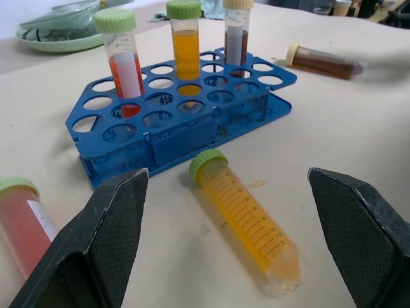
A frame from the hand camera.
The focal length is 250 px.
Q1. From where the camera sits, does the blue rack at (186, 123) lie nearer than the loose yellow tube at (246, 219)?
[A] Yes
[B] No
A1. [B] No

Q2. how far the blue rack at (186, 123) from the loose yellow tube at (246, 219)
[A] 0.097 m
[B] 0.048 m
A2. [A] 0.097 m

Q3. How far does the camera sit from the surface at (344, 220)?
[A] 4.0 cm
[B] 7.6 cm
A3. [B] 7.6 cm

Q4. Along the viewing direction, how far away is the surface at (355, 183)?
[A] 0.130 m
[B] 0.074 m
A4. [B] 0.074 m

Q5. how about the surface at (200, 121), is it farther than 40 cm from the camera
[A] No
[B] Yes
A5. [A] No

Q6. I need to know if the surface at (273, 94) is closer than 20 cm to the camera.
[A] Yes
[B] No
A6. [B] No

